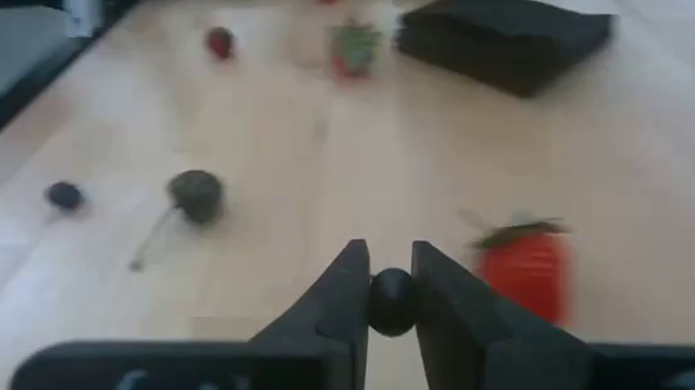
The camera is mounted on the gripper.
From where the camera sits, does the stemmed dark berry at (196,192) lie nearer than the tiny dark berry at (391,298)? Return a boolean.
False
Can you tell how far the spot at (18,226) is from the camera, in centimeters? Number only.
20.3
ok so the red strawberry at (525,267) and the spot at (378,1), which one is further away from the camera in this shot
spot at (378,1)
